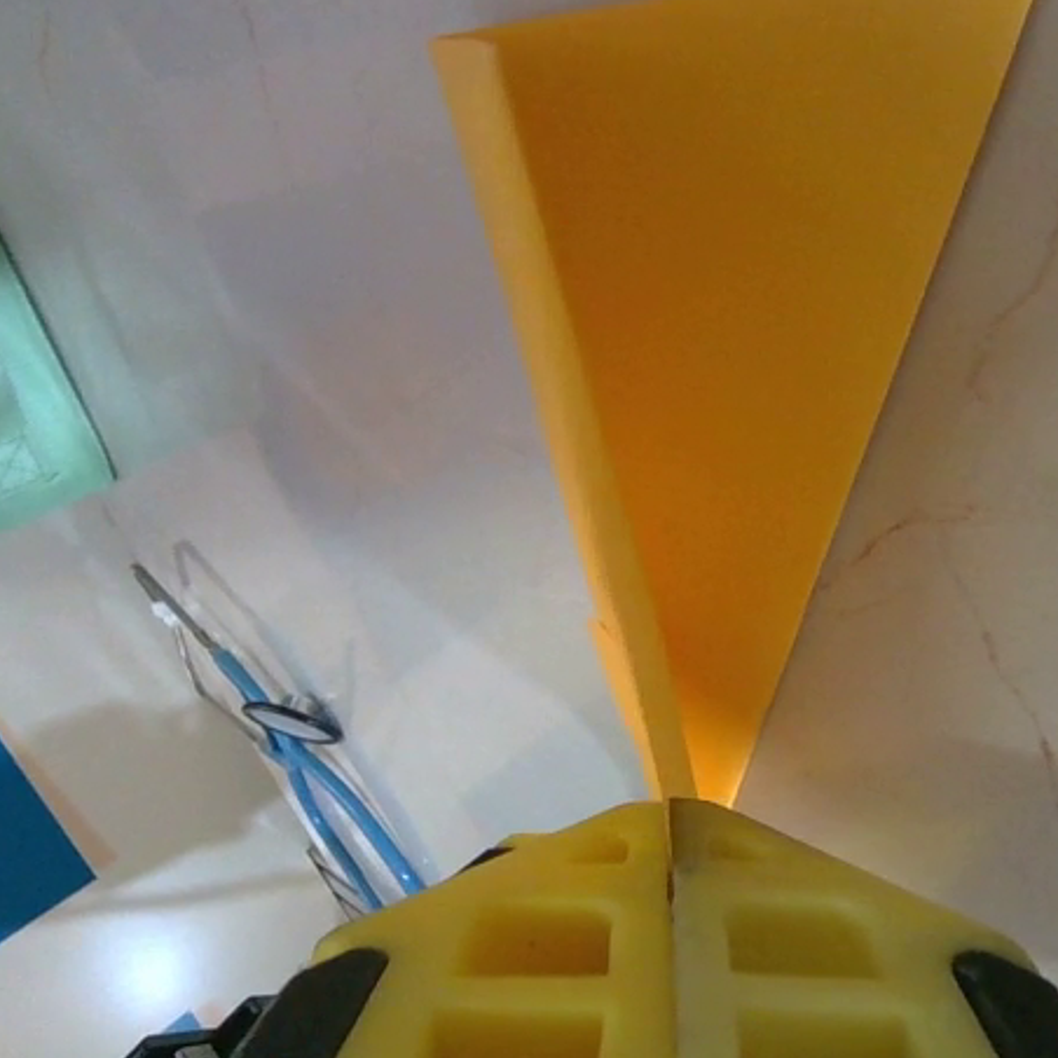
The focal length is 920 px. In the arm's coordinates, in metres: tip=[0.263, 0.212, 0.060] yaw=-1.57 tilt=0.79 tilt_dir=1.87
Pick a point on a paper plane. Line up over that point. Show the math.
Paper plane: at (733, 356)
Where the gripper would land: (931, 605)
Error right in the picture ≈ -0.020 m
Error up in the picture ≈ 0.037 m
Picture right, in the arm's axes = (cos(yaw), sin(yaw)) = (cos(-1.57), sin(-1.57)) = (0.001, -1.000)
Picture up, in the arm's axes = (-sin(yaw), cos(yaw)) = (1.000, 0.001)
Move = error right × picture right + error up × picture up = -0.020 × (0.001, -1.000) + 0.037 × (1.000, 0.001) = (0.037, 0.020) m
Target = tip + move = (0.263, 0.212) + (0.037, 0.020) = (0.300, 0.232) m
Distance to move = √(0.037² + 0.020²) = 0.042 m
Lined up before moving (within 0.02 m)? 0.042 ≥ 0.02, so no
